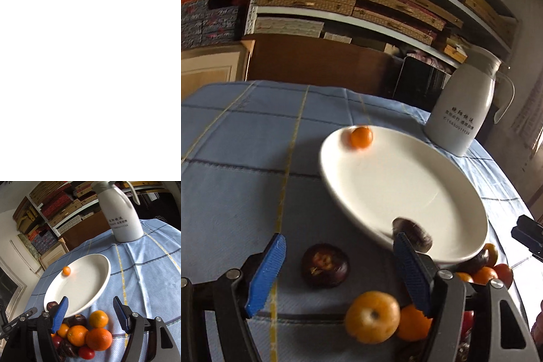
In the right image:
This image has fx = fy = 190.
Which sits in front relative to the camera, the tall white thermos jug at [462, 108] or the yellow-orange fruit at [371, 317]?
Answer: The closer one is the yellow-orange fruit.
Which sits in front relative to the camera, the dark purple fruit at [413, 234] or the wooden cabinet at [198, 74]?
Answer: The closer one is the dark purple fruit.
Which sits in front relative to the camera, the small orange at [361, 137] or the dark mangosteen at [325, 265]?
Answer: The closer one is the dark mangosteen.
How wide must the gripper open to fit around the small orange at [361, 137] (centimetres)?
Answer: Something like 3.5 centimetres.
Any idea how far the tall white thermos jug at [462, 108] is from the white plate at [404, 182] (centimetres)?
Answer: It comes to 27.8 centimetres.
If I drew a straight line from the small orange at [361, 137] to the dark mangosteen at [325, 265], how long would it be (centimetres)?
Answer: 19.9 centimetres or so.
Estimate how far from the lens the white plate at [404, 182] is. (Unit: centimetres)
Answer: About 27.2 centimetres from the camera.
